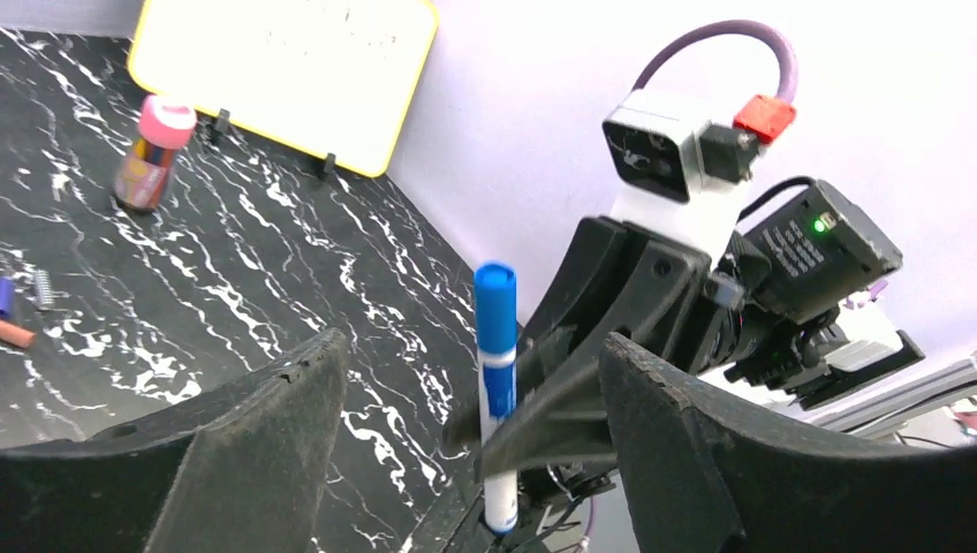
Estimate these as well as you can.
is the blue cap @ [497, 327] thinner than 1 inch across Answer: Yes.
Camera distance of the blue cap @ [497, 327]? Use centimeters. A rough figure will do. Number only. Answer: 17
